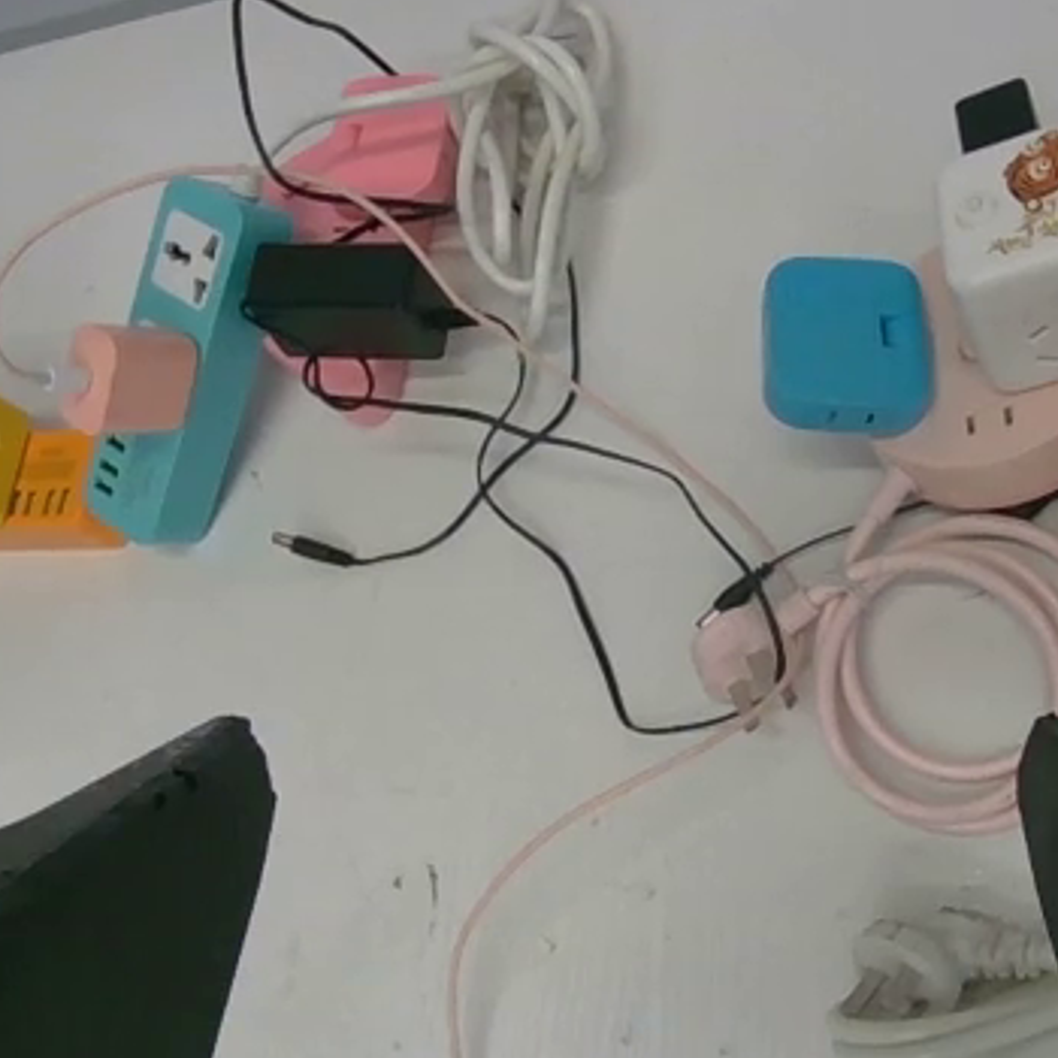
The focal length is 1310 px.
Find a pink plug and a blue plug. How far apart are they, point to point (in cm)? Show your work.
Pink plug: pixel (119, 379), depth ~ 51.6 cm
Blue plug: pixel (847, 346), depth ~ 44.3 cm
Offset across the image ~ 27.8 cm
Depth offset = 51.6 - 44.3 = 7.3 cm
Straight-line distance = sqrt(offset across the image**2 + depth offset**2) = sqrt(27.8**2 + 7.3**2) = 28.7 cm
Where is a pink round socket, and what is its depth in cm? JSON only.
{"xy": [1023, 436], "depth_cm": 42.1}
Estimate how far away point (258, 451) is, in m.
0.604
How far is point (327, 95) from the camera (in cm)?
65.9
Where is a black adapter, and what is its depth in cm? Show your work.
Pixel: (343, 306)
Opposite edges: (243, 300), (448, 300)
Size in the image = 448 - 243 = 205 px
Actual size ~ 8.3 cm
Distance from the camera = focal length * actual size / size in the image = 1310 * 8.3 / 205 = 53.0 cm
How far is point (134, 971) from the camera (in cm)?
11.0
